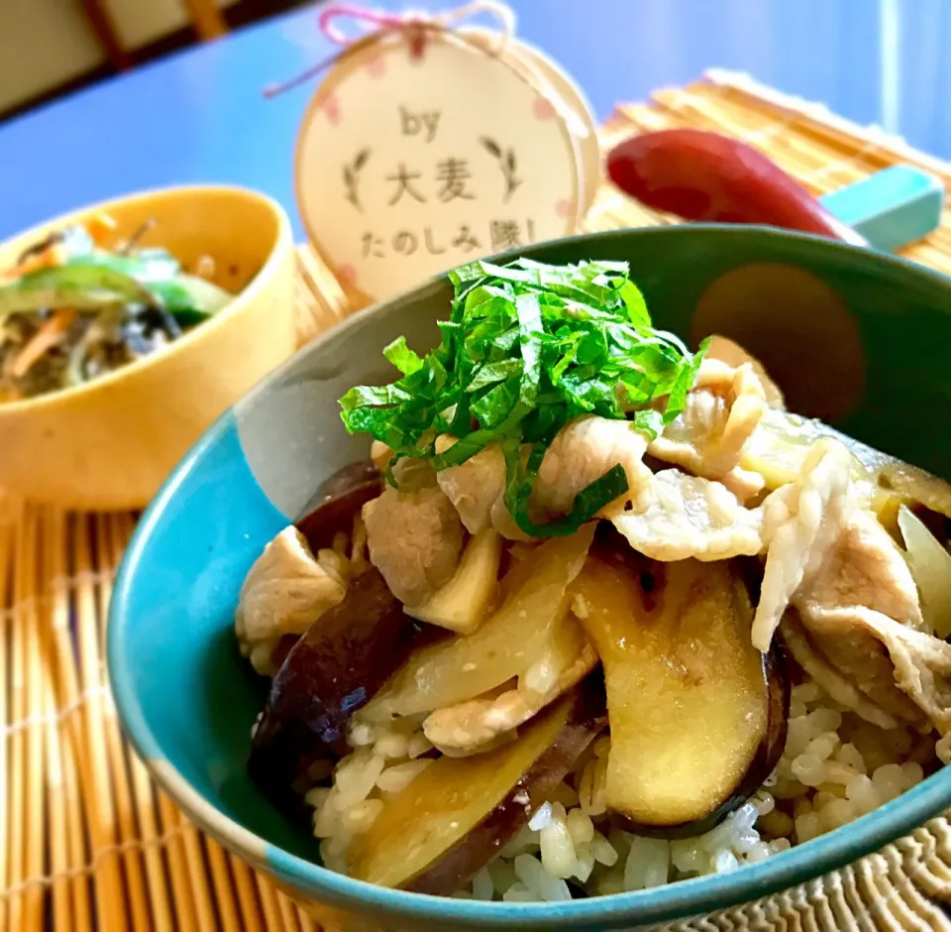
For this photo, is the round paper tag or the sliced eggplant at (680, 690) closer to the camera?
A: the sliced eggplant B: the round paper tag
A
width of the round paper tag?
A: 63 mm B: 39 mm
A
